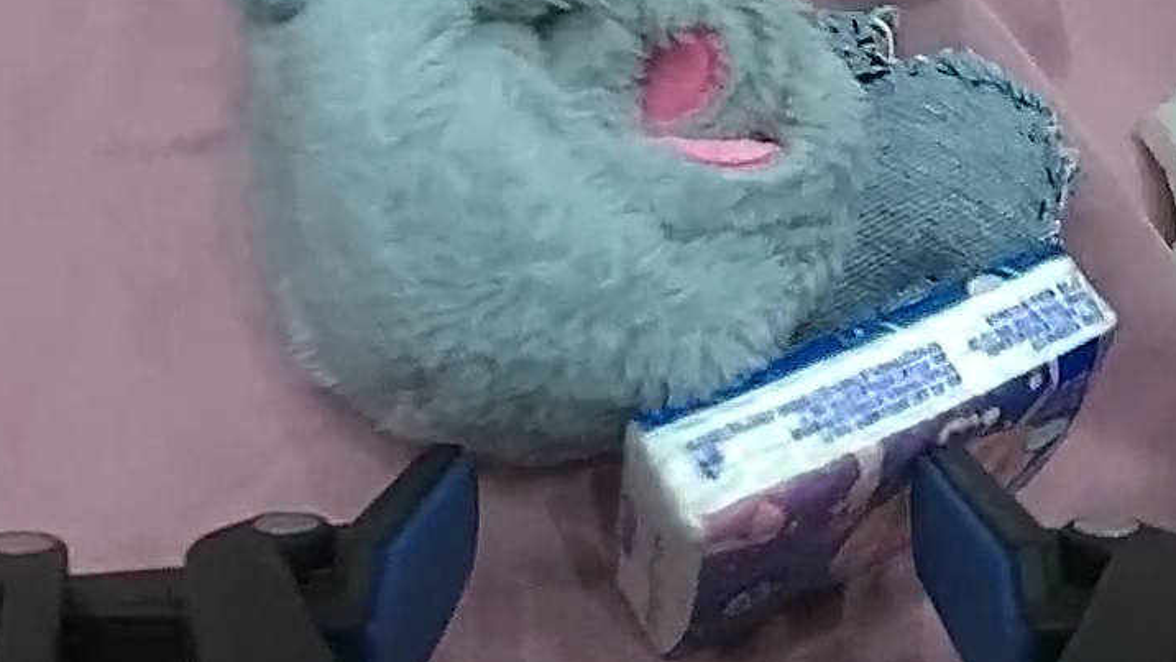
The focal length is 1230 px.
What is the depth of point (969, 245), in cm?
19.7
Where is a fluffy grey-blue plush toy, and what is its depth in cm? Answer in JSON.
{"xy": [552, 145], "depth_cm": 15.3}
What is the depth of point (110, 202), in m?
0.20
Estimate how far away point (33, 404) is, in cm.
18.1
